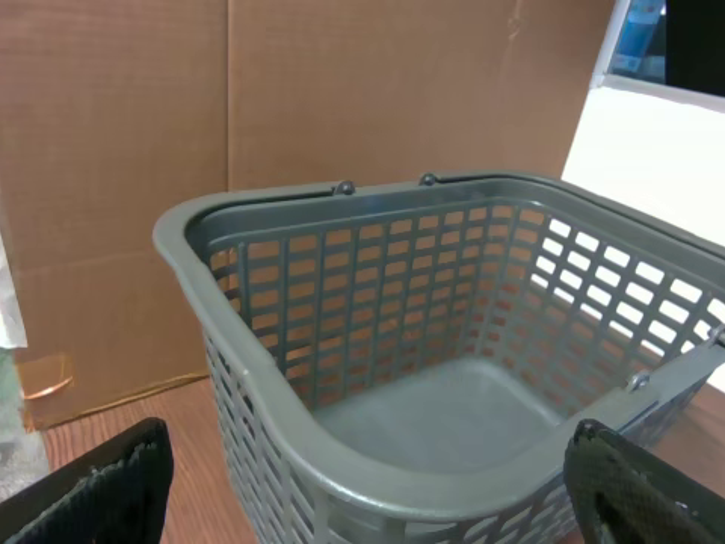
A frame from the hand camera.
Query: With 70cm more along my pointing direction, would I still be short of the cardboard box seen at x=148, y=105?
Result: no
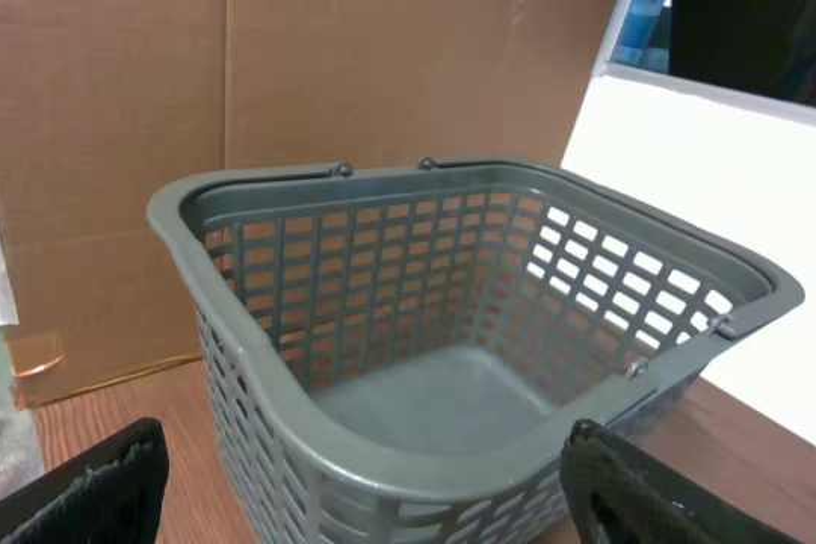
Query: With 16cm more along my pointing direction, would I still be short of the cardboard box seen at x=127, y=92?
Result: yes
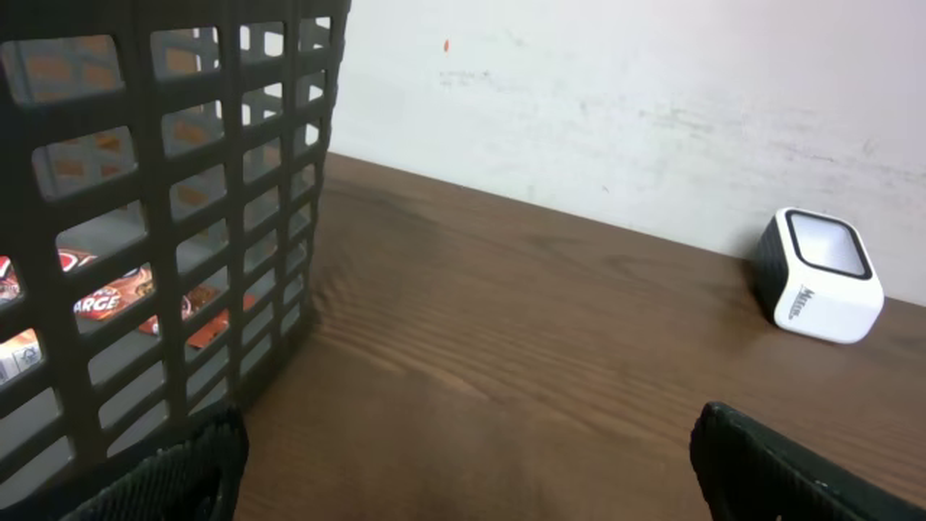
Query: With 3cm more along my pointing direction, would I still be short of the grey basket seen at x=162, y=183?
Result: yes
